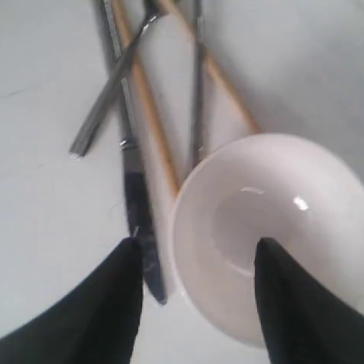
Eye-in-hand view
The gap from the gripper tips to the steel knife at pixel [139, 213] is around 4 inches.
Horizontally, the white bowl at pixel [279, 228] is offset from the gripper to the right.
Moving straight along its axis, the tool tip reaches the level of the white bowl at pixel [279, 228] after 4 inches.
